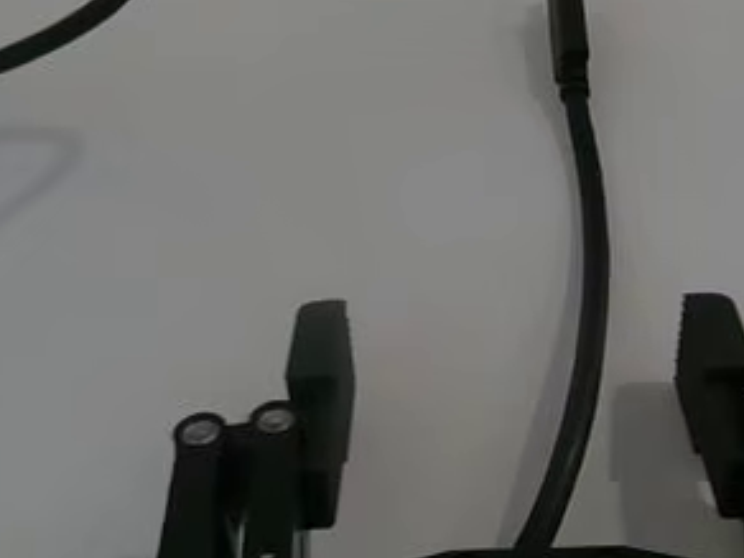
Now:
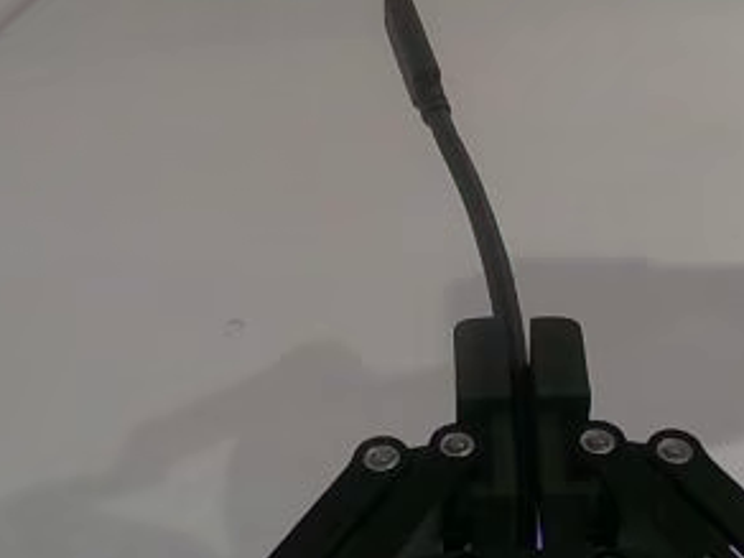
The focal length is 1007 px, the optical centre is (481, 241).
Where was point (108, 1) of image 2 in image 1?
out of view
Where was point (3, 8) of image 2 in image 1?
out of view
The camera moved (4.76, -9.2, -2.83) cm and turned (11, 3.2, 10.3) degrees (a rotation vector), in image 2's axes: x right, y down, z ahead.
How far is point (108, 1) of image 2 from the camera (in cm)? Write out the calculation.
Match in image 1: out of view, so can't triangulate
Estimated depth ≈ 63.2 cm
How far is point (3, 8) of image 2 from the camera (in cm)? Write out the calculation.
Match in image 1: out of view, so can't triangulate
Estimated depth ≈ 64.7 cm
